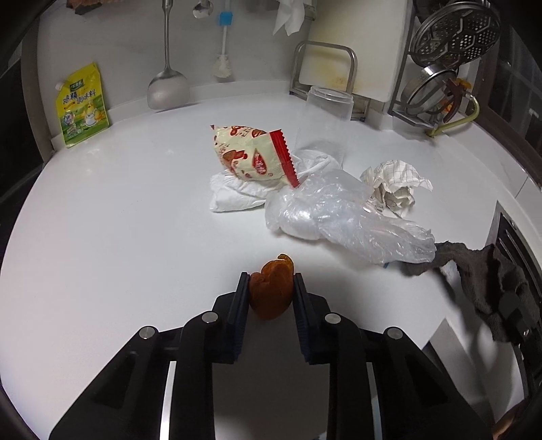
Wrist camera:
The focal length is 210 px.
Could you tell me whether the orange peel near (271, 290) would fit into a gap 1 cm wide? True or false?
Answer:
False.
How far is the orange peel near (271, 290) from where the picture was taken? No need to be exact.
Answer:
Roughly 10 cm.
